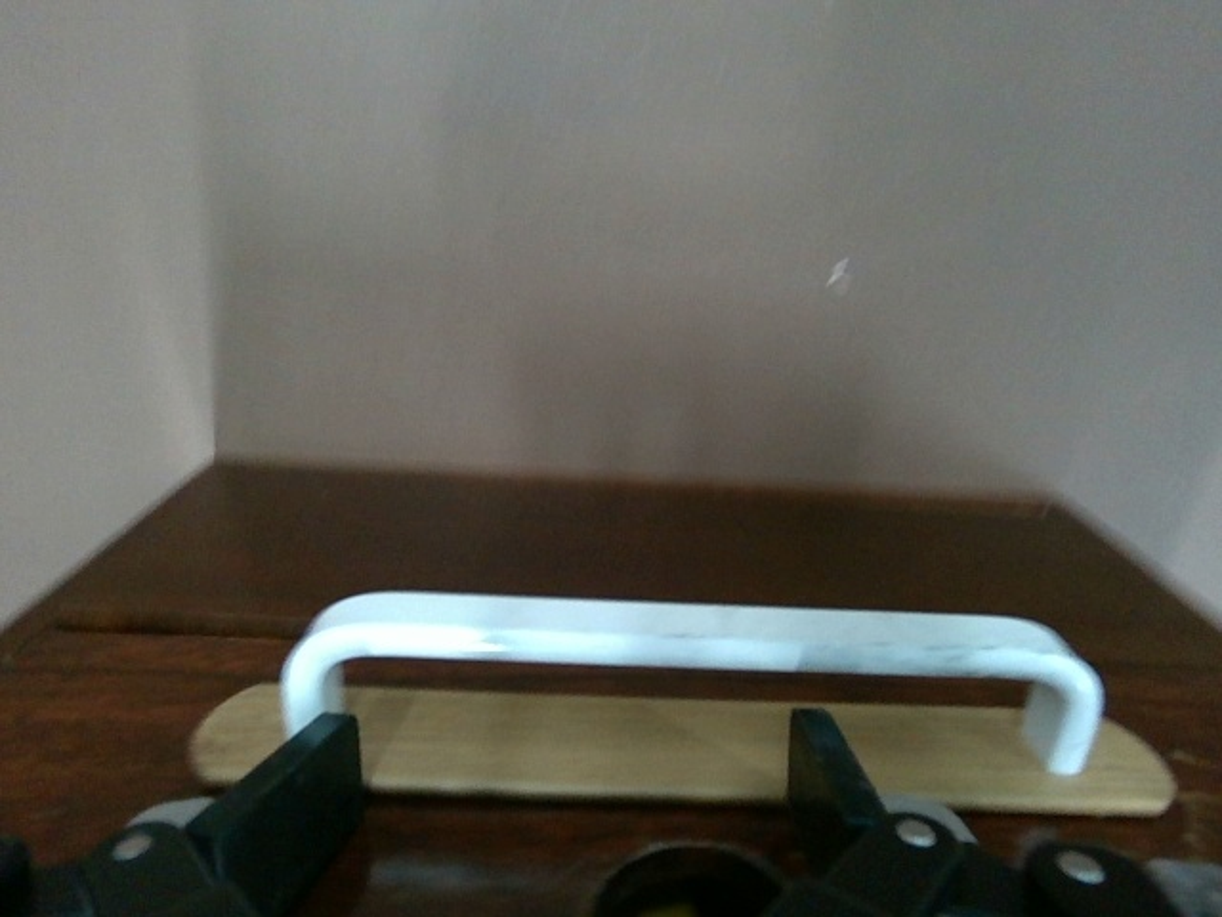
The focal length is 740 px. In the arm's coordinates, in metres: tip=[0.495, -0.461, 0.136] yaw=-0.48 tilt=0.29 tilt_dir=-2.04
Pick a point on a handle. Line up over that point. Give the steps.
Handle: pixel (405, 625)
Spot straight below the gripper: (570, 746)
Offset right in the image ≈ -0.031 m
Offset up in the image ≈ 0.037 m
Image right, in the arm's axes = (cos(yaw), sin(yaw)) = (cos(-0.48), sin(-0.48)) = (0.887, -0.462)
Image up, in the arm's axes = (-sin(yaw), cos(yaw)) = (0.462, 0.887)
Move = offset right * image right + offset up * image up = -0.031 * (0.887, -0.462) + 0.037 * (0.462, 0.887) = (-0.010, 0.047) m
New position = tip + move = (0.495, -0.461) + (-0.010, 0.047) = (0.485, -0.414) m
Distance to move = sqrt((-0.010)^2 + 0.047^2) = 0.048 m
Lined up before the move (within 0.02 m)? 0.048 >= 0.02, so no
